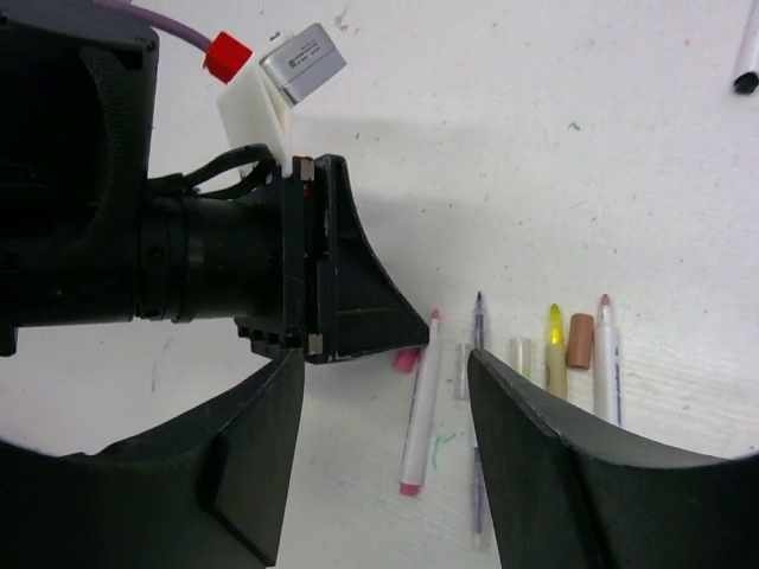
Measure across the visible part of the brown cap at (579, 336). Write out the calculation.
Actual span ≈ 3.0 cm
Edges: (577, 367), (582, 314)
Apparent span = √((582 − 577)² + (367 − 314)²) = 53 px
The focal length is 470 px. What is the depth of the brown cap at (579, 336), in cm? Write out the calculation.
Depth = focal length × actual span / apparent span = 470 × 3.0 / 53 = 26.6 cm
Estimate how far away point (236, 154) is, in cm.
19.6
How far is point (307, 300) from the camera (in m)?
0.21
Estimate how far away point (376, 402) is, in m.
0.30
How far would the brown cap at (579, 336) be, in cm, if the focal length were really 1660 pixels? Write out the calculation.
Depth = focal length × actual span / apparent span = 1660 × 3.0 / 53 = 94.0 cm
